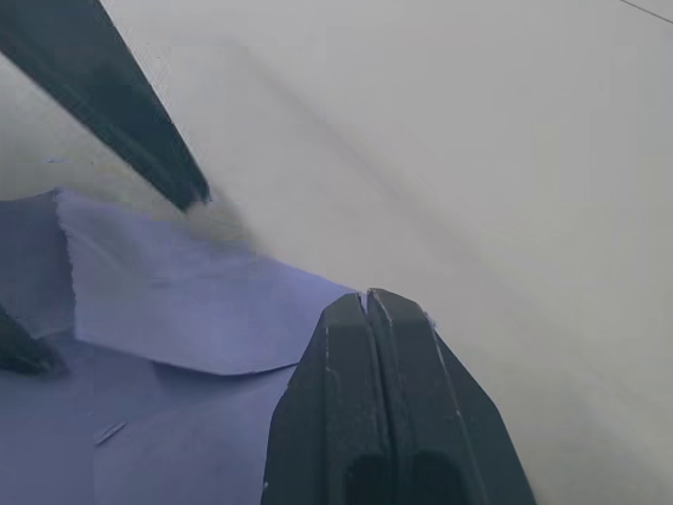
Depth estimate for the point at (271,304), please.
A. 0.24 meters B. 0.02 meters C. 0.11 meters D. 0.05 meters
C
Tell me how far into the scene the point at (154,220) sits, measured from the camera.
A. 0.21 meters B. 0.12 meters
B
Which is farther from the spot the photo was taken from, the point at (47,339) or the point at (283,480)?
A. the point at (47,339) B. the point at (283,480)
A
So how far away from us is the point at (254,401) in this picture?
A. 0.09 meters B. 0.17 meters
A
